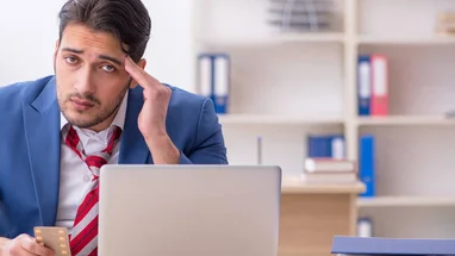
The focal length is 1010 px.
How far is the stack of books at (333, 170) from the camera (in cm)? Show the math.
Edge pixels: (303, 170), (356, 170)
Actual size ≈ 23.3 cm
Size in the image = 356 - 303 = 53 px
Depth = focal length · actual size / size in the image = 1010 · 23.3 / 53 = 444.0 cm
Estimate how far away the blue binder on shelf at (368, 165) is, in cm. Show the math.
Edge pixels: (367, 134), (367, 196)
Actual size ≈ 34.6 cm
Size in the image = 196 - 134 = 62 px
Depth = focal length · actual size / size in the image = 1010 · 34.6 / 62 = 563.6 cm
